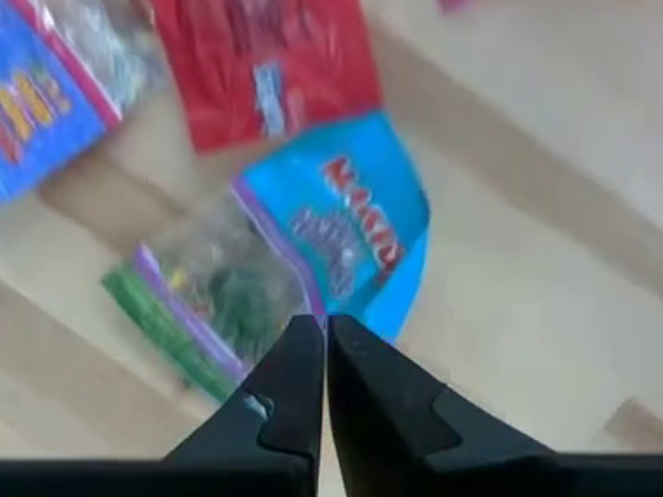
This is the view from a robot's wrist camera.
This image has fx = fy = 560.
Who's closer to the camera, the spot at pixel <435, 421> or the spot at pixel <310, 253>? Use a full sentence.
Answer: Between the spot at pixel <310, 253> and the spot at pixel <435, 421>, the nearer to the camera turns out to be the spot at pixel <435, 421>.
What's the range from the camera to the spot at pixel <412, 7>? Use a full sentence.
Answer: Judging by eye, the spot at pixel <412, 7> is 16 cm from the camera.
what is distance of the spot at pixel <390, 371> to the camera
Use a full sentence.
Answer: The range from the camera to the spot at pixel <390, 371> is 8 cm.
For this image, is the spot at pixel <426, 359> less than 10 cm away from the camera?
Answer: no
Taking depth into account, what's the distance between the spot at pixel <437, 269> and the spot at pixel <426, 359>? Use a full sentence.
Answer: Measured point to point, the spot at pixel <437, 269> and the spot at pixel <426, 359> are 3 cm apart.
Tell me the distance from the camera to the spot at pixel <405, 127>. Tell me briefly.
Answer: The depth of the spot at pixel <405, 127> is 16 cm.
